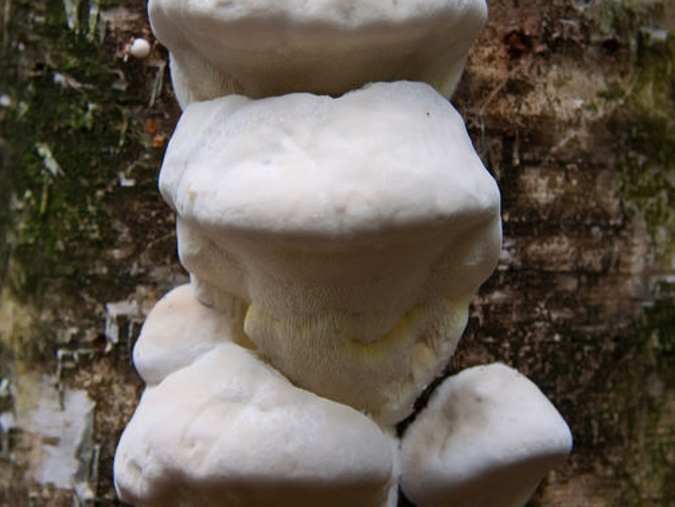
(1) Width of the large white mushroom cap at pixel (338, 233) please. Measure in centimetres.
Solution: Just about 9.1 centimetres.
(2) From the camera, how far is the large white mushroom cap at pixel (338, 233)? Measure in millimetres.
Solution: Around 374 millimetres.
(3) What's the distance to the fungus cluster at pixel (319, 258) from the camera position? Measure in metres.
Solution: The camera is 0.389 metres from the fungus cluster at pixel (319, 258).
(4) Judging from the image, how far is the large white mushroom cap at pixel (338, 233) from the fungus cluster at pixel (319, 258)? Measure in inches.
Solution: They're about 0.7 inches apart.
